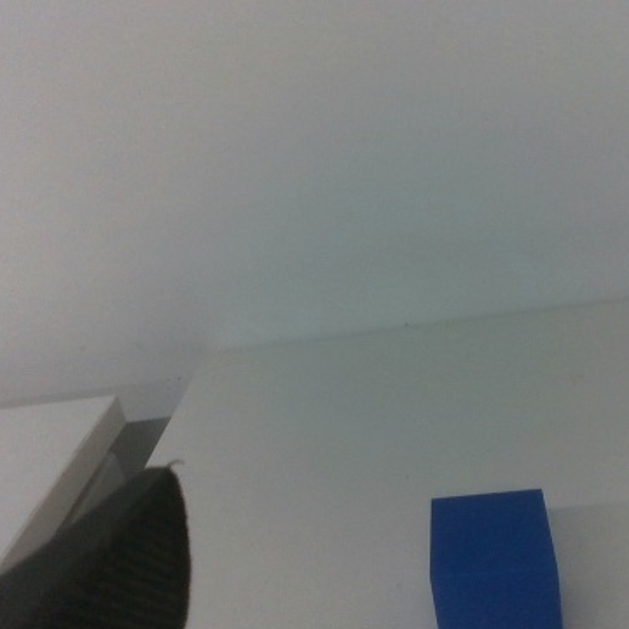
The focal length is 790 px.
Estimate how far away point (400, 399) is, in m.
0.541
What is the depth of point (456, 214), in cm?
60.5
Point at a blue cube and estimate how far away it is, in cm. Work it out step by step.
Location: (493, 559)
Edges: (431, 567), (554, 558)
Size in pixels = √((554 - 431)² + (567 - 558)²) = 123 px
Actual size ≈ 4.9 cm
Distance from the camera = focal length · actual size / size in pixels = 790 · 4.9 / 123 = 31.5 cm
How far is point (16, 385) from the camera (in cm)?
68.0
